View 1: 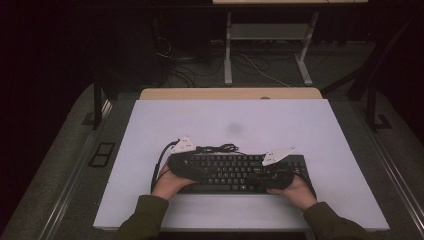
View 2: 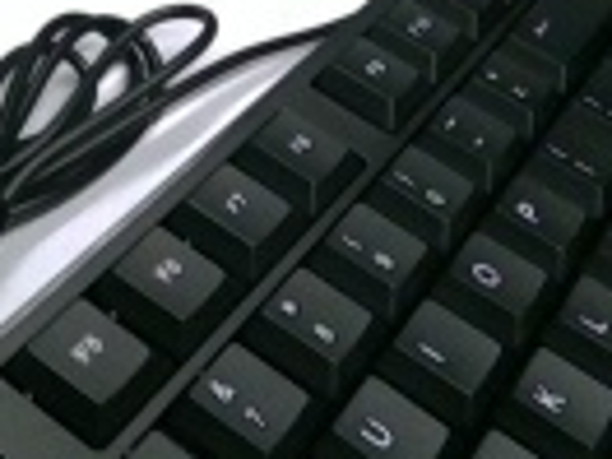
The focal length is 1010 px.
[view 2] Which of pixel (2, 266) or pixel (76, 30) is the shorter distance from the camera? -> pixel (2, 266)
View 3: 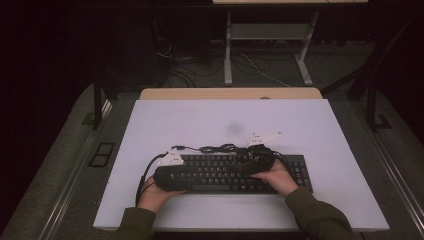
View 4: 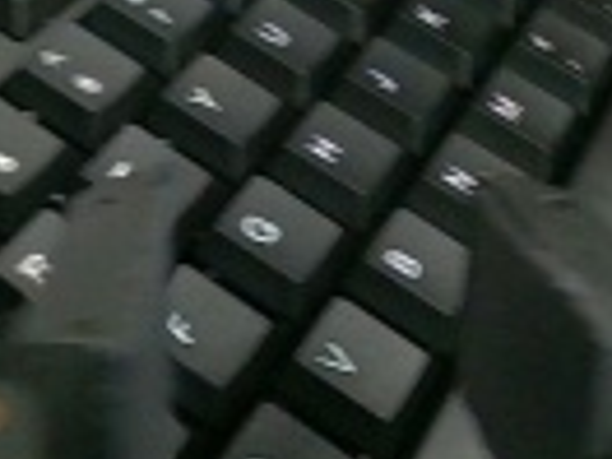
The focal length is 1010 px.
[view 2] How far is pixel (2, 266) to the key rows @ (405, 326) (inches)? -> ~2.9in
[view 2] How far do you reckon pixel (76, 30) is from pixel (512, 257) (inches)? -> ~3.9in
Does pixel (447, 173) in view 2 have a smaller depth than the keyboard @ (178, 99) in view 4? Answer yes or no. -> no
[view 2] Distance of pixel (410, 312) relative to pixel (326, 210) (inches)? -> ~0.9in
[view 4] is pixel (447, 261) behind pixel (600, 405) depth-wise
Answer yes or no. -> yes
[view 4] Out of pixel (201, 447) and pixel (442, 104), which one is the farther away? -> pixel (442, 104)
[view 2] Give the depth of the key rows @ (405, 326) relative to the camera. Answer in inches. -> ~6.4in
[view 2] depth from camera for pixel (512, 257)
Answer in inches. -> ~7.0in
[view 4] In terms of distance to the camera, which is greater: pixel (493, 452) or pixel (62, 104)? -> pixel (62, 104)
